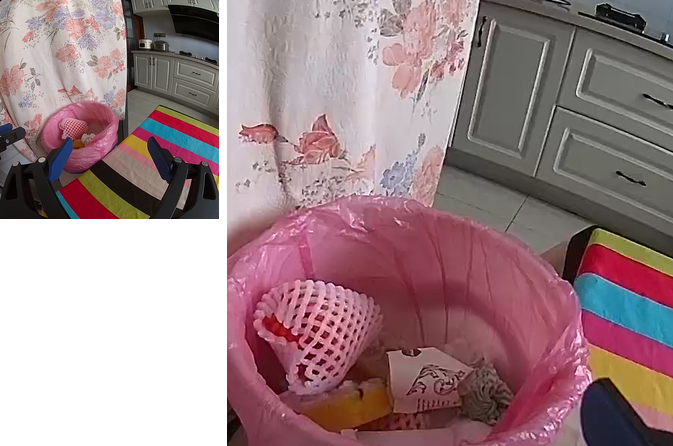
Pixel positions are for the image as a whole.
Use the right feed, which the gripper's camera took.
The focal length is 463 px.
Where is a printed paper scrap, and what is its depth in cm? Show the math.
Position in the image: (428, 379)
Endpoints: (388, 383), (469, 377)
Apparent size = √((469 - 388)² + (383 - 377)²) = 81 px
Real size ≈ 6.2 cm
Distance from the camera = focal length · real size / apparent size = 463 · 6.2 / 81 = 35.4 cm
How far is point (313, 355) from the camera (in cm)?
31.4
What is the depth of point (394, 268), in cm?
41.5
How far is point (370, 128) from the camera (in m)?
0.39
